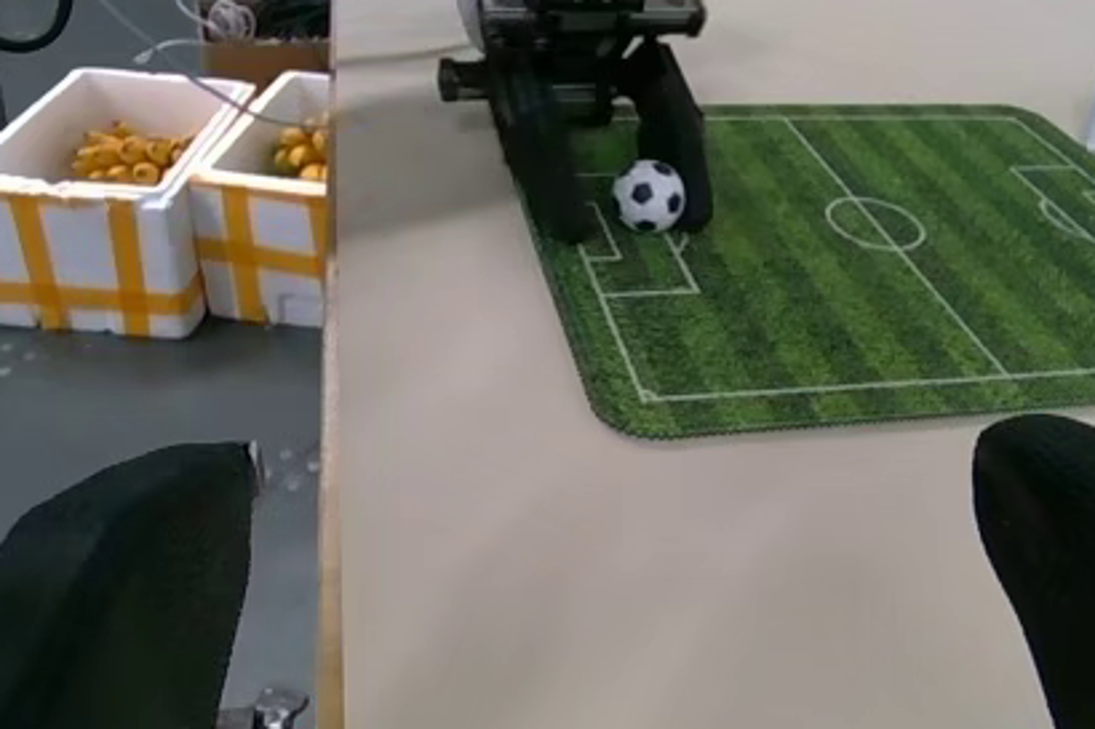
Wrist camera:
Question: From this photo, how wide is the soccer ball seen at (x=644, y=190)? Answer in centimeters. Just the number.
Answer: 2.3

